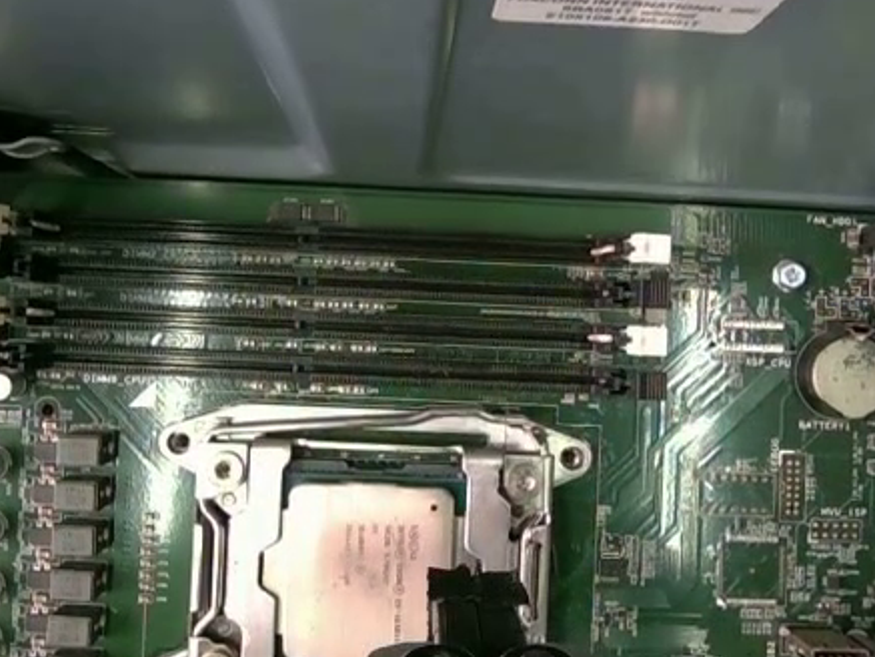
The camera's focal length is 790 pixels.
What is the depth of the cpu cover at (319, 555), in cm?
18.4
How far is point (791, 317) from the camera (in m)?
0.195
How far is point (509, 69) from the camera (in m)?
0.109
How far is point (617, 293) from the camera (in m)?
0.183
